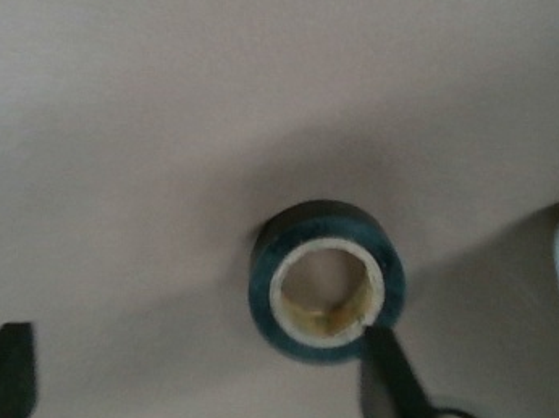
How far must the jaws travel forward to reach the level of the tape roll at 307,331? 4.2cm
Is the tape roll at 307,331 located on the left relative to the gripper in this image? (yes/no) no
